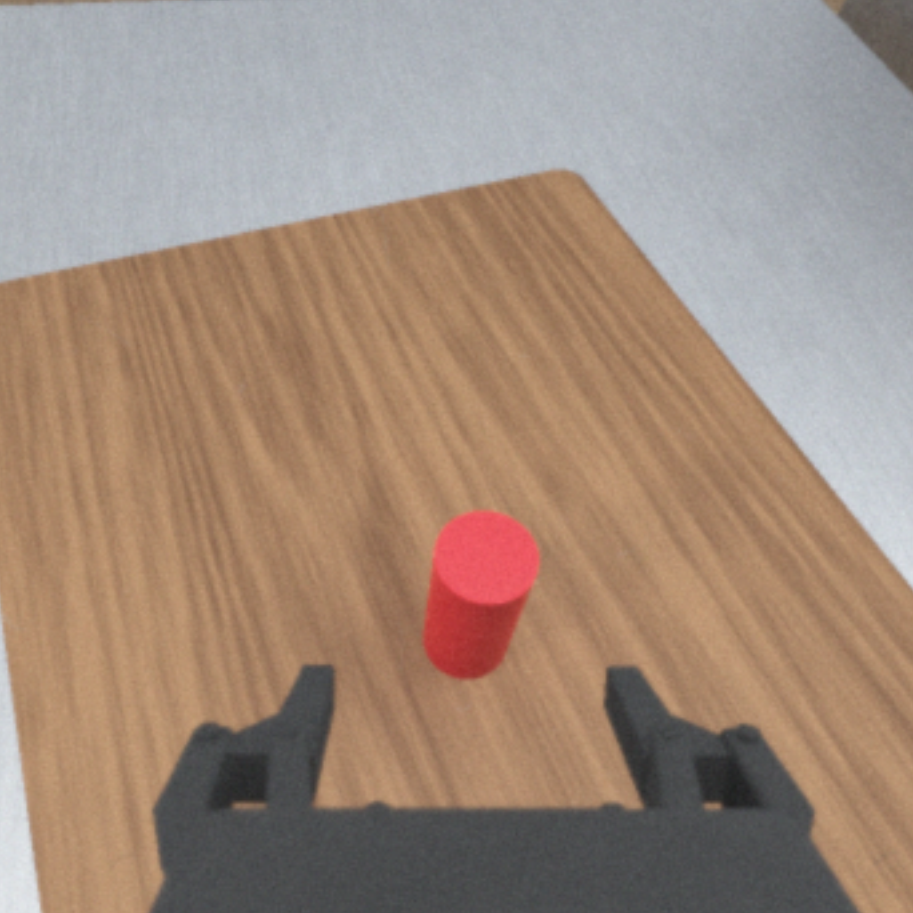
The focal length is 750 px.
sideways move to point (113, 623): Left 0.139 m
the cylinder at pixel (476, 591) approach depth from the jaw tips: 0.074 m
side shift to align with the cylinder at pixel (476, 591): Right 0.006 m
